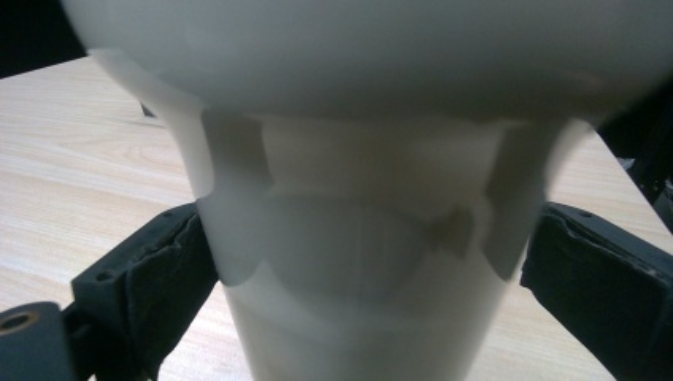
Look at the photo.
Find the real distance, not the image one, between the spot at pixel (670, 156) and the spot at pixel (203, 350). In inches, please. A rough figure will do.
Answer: ~58in
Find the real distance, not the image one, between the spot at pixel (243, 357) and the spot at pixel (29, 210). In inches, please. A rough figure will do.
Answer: ~9in
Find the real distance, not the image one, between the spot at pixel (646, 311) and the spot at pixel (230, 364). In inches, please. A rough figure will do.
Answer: ~6in
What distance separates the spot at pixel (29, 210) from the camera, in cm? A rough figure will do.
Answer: Roughly 26cm from the viewpoint.
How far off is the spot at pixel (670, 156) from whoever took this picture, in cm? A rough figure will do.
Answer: Close to 109cm.
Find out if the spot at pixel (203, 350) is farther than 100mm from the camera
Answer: yep
